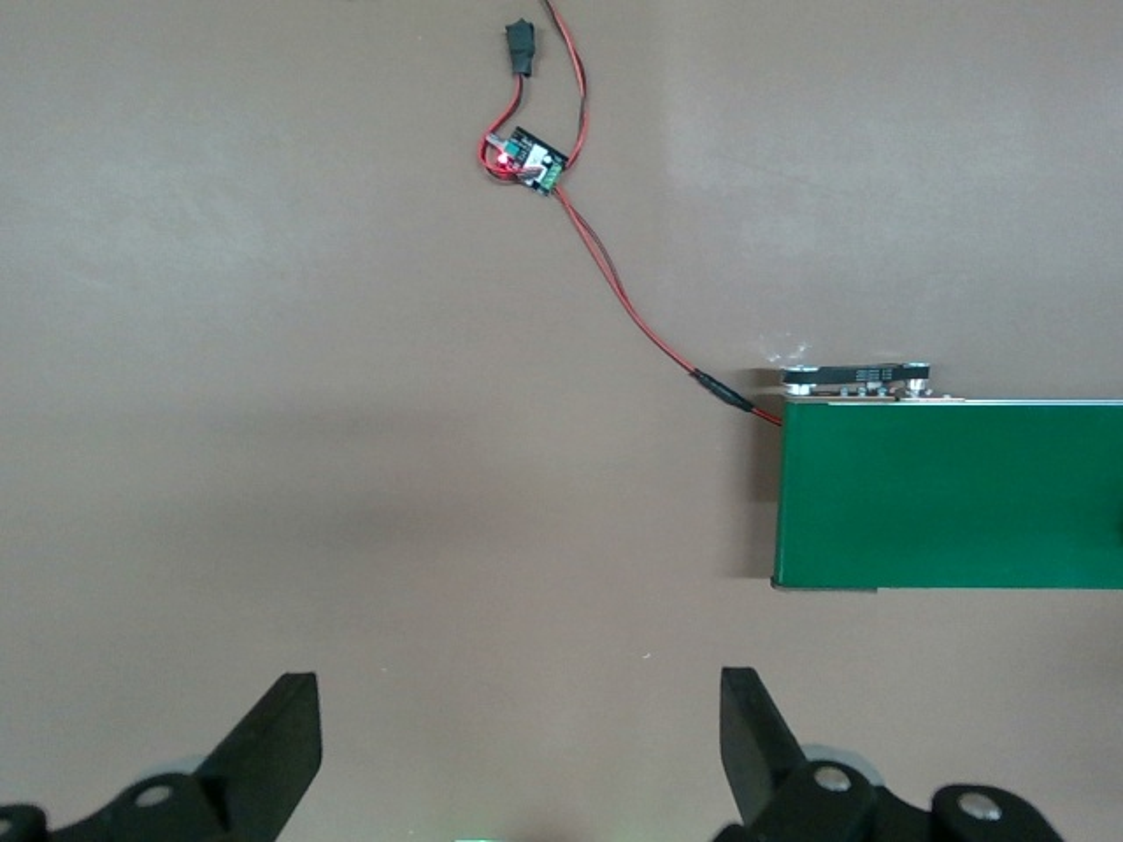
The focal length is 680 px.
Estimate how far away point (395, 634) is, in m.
0.639
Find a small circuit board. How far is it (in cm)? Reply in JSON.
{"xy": [536, 156], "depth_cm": 54.0}
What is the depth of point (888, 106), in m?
0.532
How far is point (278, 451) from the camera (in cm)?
60.9
